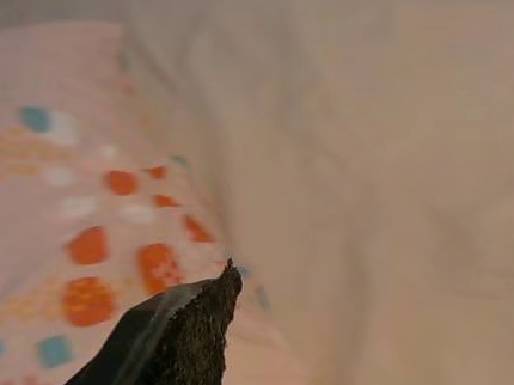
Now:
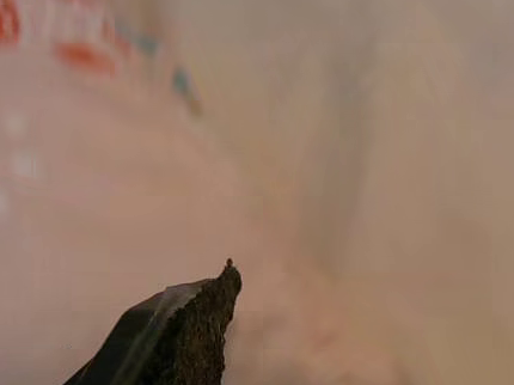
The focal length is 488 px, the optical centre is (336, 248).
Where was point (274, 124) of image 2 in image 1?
[301, 301]
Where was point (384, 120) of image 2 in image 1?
[369, 303]
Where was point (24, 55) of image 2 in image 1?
hidden
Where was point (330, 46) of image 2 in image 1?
[337, 242]
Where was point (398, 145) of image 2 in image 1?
[377, 322]
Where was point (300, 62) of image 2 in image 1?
[317, 254]
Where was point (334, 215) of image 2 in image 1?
[337, 369]
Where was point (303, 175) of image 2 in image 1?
[319, 339]
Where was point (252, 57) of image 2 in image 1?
[286, 247]
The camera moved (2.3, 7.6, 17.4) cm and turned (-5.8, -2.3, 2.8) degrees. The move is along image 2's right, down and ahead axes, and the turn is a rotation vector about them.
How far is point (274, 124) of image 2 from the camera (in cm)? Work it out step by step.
In image 1: (301, 301)
Lens distortion: small
With the camera's turn undone = (301, 301) rotated by (5.8, 2.3, -2.8) degrees = (322, 253)
Shift in y = 253 - 124 = 129 px
Pixels from centre = 253 - 248 = 5 px
Depth = (focal length * move down - pixels from centre * move ahead) / shift = (488 * 7.6 - 5 * 17.4) / 129 = (3708.8 - 87) / 129 = 3621.8 / 129 = 28.1 cm
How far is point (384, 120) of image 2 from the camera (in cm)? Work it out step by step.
In image 1: (369, 303)
Lens distortion: small
With the camera's turn undone = (369, 303) rotated by (5.8, 2.3, -2.8) degrees = (390, 251)
Shift in y = 251 - 120 = 131 px
Pixels from centre = 251 - 248 = 3 px
Depth = (focal length * move down - pixels from centre * move ahead) / shift = (488 * 7.6 - 3 * 17.4) / 131 = (3708.8 - 52.2) / 131 = 3656.6 / 131 = 27.9 cm
